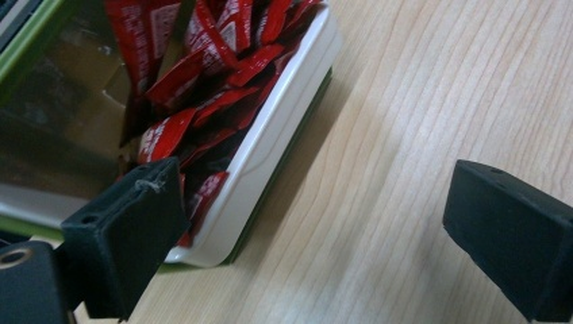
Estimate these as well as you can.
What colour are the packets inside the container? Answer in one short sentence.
The packets are red.
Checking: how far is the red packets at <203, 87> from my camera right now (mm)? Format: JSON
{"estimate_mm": 129}
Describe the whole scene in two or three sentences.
An open container holding a pile of shiny packets sits on a surface with a wood-grain pattern. Dark gripper fingers reach in from the left and right sides of the view, and the surface between them is mostly bare.
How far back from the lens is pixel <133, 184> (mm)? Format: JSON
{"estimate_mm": 74}
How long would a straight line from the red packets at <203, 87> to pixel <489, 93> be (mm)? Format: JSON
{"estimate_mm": 130}
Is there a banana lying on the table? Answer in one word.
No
